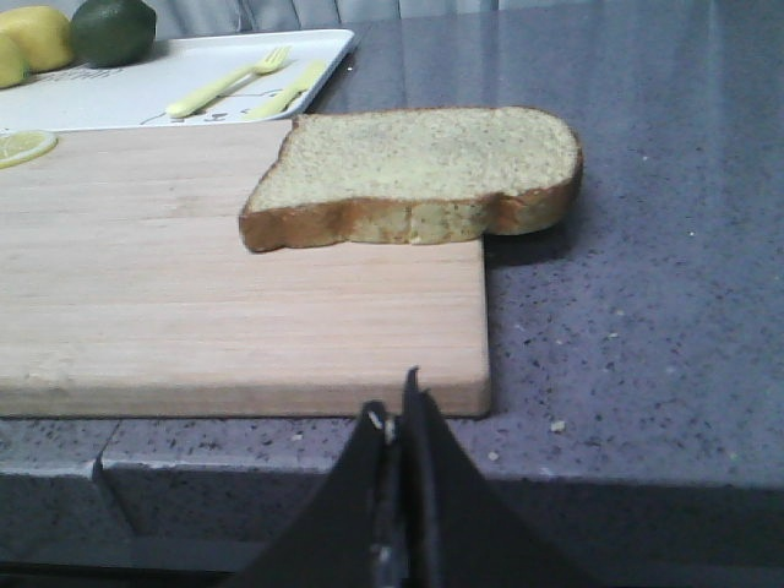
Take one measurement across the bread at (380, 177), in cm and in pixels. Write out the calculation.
Real size ≈ 14.1 cm
Edges: (258, 183), (581, 169)
Apparent size = √((581 − 258)² + (183 − 169)²) = 323 px
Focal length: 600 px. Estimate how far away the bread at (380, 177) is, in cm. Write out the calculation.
Depth = focal length × real size ÷ apparent size = 600 × 14.1 ÷ 323 = 26.2 cm
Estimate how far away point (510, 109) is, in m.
0.319
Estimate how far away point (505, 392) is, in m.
0.195
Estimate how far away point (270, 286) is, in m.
0.233
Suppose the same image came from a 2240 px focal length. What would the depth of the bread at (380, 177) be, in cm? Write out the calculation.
Depth = focal length × real size ÷ apparent size = 2240 × 14.1 ÷ 323 = 97.8 cm
